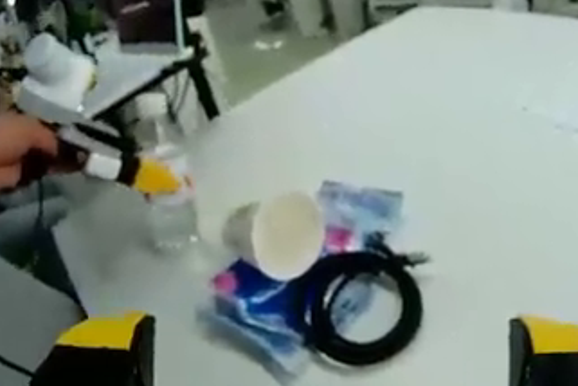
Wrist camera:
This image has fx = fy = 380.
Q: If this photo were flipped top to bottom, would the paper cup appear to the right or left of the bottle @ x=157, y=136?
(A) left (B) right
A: B
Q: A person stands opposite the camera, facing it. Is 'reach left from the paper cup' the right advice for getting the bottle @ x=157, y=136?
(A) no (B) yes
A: A
